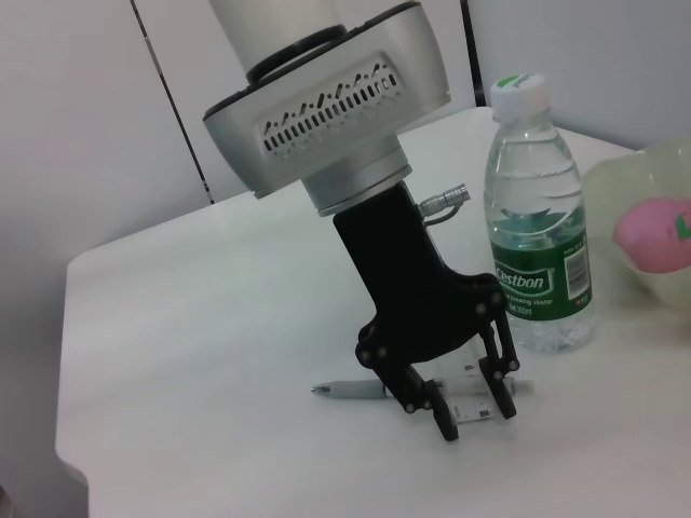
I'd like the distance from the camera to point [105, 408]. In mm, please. Looks like 517 millimetres.
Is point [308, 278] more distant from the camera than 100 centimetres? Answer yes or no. No.
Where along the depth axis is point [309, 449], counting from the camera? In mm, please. 417 millimetres from the camera.
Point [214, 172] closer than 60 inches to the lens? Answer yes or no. Yes.
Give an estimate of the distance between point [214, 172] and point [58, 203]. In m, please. approx 0.198 metres
